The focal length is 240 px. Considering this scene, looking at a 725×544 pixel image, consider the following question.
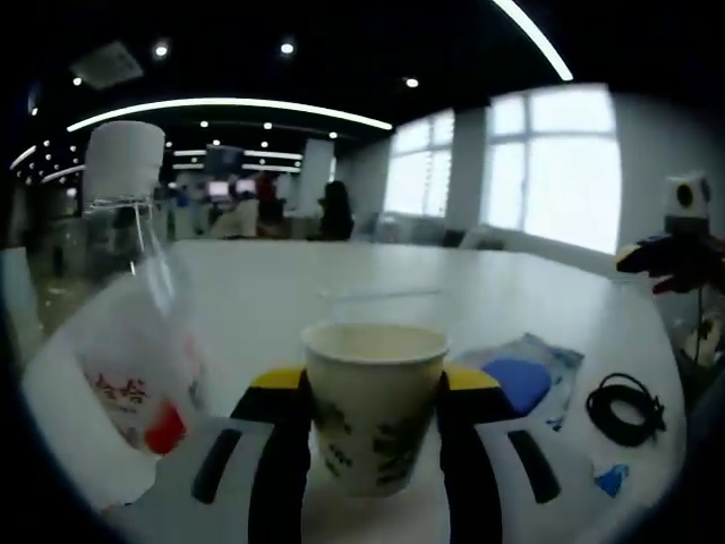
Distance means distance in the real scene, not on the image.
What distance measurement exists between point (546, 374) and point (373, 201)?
5158 mm

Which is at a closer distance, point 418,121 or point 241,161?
point 241,161

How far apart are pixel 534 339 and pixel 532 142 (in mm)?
2743

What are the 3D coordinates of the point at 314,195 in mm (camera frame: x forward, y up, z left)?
(5461, 1683, 1381)

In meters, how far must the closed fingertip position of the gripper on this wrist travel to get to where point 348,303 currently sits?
0.27

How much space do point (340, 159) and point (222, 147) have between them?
3616 millimetres

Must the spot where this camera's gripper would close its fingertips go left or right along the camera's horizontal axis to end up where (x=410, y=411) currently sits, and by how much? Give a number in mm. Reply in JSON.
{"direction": "right", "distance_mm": 17}

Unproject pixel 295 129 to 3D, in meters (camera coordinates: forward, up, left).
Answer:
(4.475, 2.984, 1.690)

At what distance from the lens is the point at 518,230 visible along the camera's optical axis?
2.30m

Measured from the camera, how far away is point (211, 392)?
146 mm

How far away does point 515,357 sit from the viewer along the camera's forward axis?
0.23 meters

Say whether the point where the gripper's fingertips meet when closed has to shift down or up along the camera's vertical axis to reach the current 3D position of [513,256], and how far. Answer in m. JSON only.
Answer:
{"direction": "up", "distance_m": 0.111}

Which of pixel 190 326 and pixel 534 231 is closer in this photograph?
pixel 190 326

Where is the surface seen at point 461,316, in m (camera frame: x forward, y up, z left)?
(0.380, -0.085, -0.151)

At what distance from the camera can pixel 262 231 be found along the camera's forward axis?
213.7cm

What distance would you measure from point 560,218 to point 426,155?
7.910 feet

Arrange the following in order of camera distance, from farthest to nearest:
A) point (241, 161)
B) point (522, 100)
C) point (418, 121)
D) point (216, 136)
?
1. point (216, 136)
2. point (418, 121)
3. point (241, 161)
4. point (522, 100)

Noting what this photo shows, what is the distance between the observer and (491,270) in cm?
82.2

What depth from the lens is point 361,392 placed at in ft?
0.24

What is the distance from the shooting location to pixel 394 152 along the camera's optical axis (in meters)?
4.38

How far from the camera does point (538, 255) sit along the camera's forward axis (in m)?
2.08

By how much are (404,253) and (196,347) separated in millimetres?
842

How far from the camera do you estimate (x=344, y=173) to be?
5754 mm

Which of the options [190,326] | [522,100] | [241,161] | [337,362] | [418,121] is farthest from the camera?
[418,121]

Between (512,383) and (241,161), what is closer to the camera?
(512,383)

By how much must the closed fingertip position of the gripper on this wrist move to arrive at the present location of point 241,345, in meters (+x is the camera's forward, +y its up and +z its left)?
(0.102, -0.036, 0.141)

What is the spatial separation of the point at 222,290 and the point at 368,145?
5.75 m
